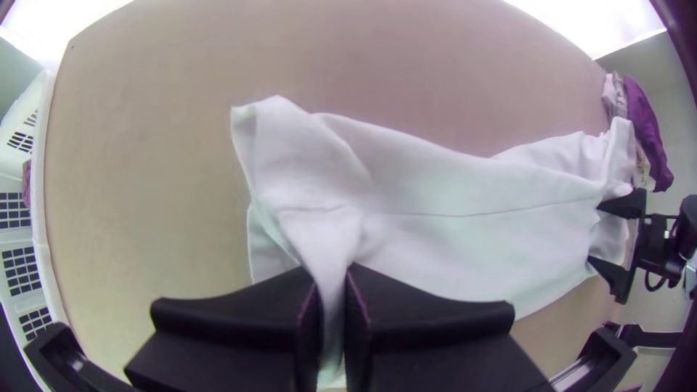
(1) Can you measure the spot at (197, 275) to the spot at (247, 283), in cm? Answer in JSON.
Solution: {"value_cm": 3.9}
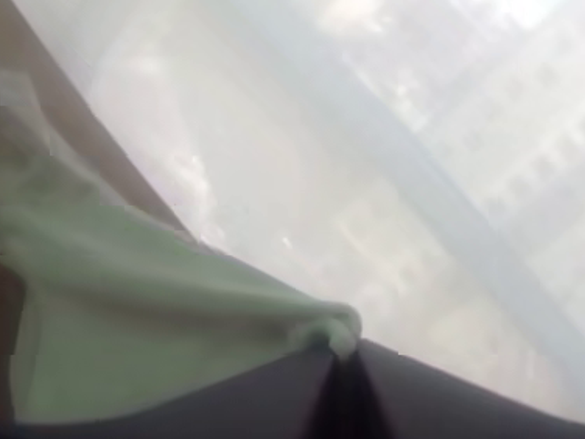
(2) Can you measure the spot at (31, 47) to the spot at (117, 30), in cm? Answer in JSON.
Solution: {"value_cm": 24.4}
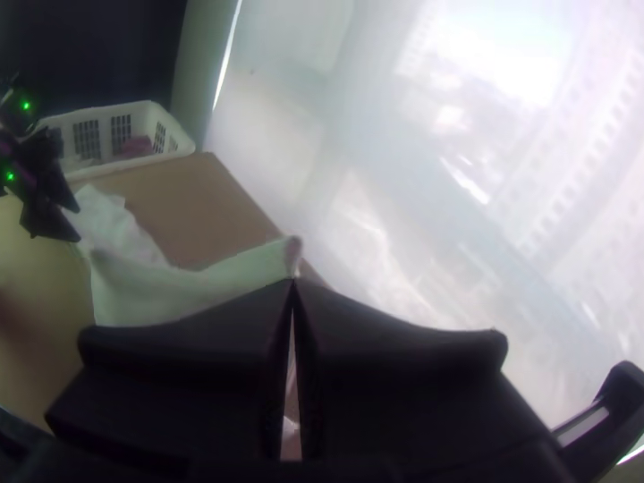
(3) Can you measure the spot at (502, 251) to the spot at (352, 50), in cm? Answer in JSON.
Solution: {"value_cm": 57.4}
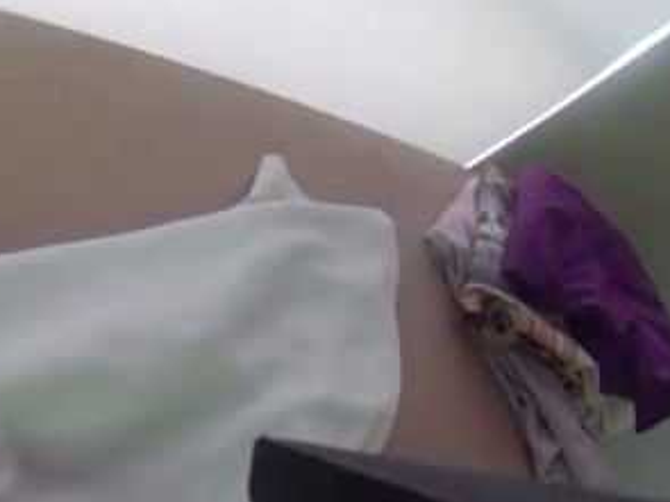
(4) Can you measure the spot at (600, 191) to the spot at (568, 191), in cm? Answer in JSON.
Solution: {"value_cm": 87.5}
